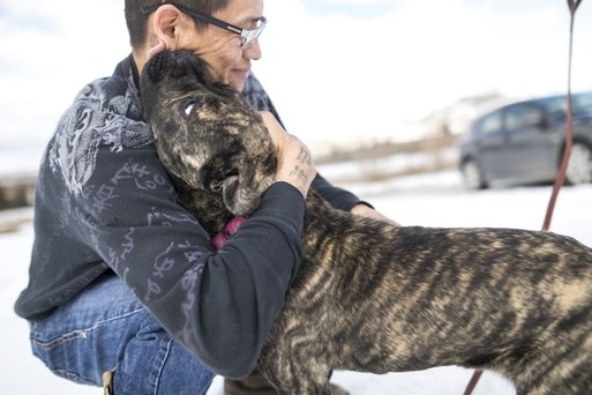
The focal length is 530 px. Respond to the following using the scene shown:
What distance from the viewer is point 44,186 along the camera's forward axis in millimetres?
2368

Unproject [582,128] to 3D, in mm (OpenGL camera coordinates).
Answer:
(4981, 1197, -9200)

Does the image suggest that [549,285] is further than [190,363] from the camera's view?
No

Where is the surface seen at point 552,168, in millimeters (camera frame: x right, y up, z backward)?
(4956, 572, -10254)

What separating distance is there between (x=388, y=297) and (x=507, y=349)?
0.45 meters

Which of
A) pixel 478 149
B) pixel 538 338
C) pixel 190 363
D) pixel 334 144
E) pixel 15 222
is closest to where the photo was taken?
pixel 538 338

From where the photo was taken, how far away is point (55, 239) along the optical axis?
2.42 metres

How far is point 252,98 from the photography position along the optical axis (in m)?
2.99

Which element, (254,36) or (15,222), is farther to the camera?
(15,222)

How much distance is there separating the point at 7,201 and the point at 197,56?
2857 cm

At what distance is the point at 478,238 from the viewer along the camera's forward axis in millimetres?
2039

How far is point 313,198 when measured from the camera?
7.50 feet

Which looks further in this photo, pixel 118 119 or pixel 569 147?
pixel 569 147

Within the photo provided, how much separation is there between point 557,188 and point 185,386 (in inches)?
76.2

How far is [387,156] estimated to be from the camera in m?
22.0

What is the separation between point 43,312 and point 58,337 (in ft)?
0.55

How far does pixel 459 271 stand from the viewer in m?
1.95

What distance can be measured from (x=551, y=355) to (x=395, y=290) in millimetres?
557

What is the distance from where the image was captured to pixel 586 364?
177 centimetres

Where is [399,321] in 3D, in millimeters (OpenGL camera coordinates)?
(389, -463, -2005)

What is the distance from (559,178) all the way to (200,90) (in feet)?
5.67

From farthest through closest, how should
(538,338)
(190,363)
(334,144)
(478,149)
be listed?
(334,144) → (478,149) → (190,363) → (538,338)

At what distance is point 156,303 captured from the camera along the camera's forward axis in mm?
1728
